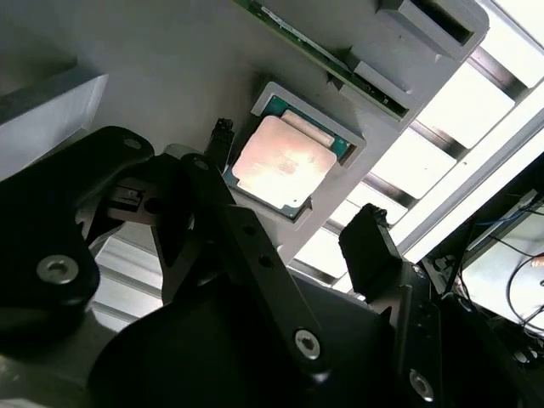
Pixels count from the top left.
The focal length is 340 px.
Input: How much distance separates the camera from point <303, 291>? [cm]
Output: 8.3cm
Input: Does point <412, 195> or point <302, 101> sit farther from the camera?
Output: point <412, 195>
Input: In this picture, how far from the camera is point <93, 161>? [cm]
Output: 8.7cm
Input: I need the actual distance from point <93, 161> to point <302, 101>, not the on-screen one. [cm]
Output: 9.9cm
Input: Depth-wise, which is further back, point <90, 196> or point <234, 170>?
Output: point <234, 170>
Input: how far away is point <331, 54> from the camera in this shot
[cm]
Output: 15.3cm
